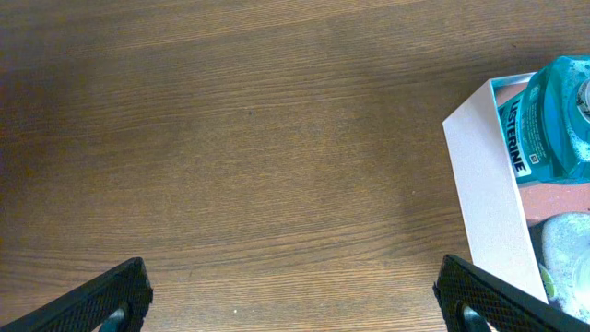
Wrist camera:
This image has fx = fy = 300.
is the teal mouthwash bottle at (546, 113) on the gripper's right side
Yes
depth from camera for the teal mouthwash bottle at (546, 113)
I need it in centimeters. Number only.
17.7
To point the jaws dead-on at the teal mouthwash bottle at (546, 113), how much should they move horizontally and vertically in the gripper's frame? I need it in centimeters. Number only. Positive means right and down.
[15.1, -2.3]
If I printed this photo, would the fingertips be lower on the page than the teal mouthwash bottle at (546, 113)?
Yes
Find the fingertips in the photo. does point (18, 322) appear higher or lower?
Lower
